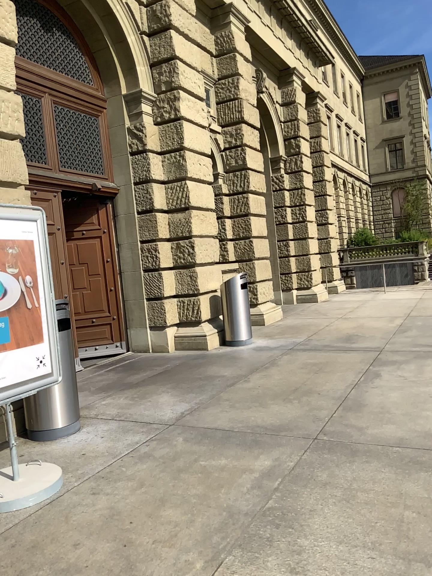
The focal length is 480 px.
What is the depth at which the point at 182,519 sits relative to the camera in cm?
282

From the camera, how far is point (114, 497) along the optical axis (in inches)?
125

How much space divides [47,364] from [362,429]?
2.56m

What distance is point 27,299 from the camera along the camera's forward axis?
358cm

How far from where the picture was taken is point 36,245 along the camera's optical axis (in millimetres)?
3584

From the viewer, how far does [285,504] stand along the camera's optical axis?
2.91 m

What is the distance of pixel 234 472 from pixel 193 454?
47cm

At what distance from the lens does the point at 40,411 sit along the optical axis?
4.34 metres

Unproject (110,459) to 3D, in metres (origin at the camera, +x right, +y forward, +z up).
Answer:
(-0.83, 3.80, -1.40)

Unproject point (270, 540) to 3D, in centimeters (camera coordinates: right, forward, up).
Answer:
(29, 255, -137)

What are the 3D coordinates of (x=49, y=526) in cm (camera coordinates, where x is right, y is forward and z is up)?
(-99, 287, -146)

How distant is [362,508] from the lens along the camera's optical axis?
110 inches

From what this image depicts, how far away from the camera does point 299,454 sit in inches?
141

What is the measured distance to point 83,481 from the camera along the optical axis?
11.3 feet
